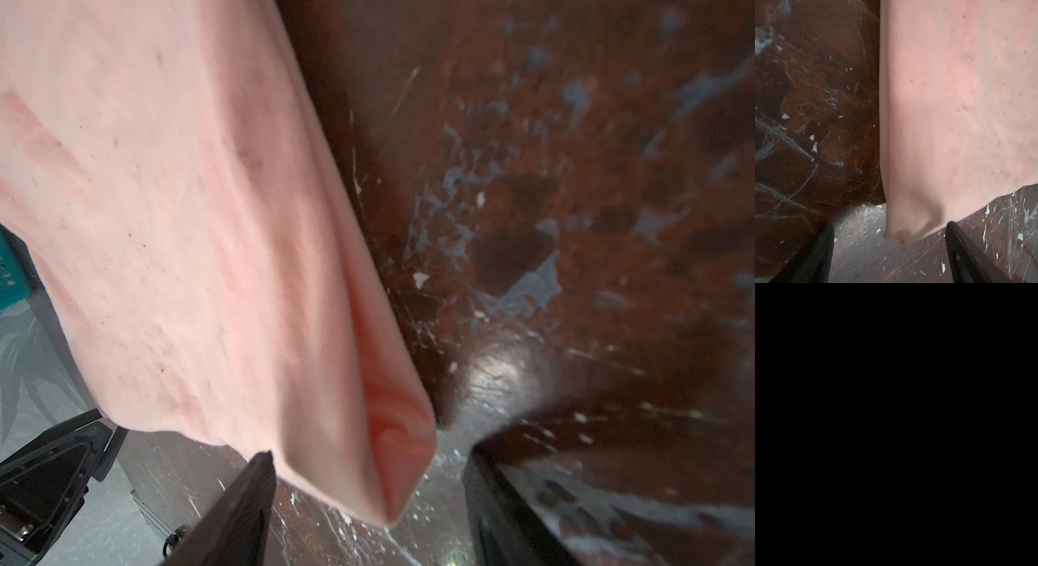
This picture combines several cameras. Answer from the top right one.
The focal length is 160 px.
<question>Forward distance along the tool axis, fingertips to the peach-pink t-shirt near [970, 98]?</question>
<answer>The peach-pink t-shirt near [970, 98] is 2.3 in ahead.</answer>
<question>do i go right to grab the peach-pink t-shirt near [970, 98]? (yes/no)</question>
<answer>Yes</answer>
